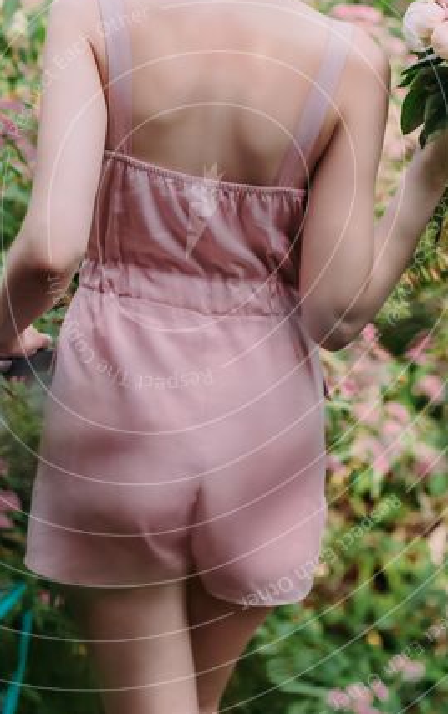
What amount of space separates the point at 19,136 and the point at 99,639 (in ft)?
2.76

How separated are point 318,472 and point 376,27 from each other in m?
0.73

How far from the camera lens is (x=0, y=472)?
3.19 metres

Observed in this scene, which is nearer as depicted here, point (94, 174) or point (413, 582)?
point (94, 174)

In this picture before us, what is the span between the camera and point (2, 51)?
10.4 ft

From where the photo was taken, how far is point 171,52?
9.26 feet

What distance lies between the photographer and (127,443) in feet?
9.78

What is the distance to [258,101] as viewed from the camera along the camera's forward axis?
112 inches

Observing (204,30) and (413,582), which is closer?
(204,30)

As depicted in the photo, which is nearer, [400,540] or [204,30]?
[204,30]

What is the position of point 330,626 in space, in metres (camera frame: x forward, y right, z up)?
(3.35, 0.18, -0.46)

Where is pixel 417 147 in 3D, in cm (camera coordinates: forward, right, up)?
(306, 31, 33)

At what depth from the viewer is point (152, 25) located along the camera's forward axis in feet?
9.27

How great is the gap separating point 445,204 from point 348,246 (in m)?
0.31

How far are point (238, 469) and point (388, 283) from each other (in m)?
0.37

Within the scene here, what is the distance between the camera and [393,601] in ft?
11.0

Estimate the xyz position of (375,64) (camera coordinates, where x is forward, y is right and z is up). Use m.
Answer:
(2.89, 0.23, 0.44)

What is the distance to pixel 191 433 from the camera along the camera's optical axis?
2.97 meters

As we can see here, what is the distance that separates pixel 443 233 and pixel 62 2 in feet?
2.52

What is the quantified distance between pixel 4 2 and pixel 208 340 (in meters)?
0.71

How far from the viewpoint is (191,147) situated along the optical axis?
2.86 metres
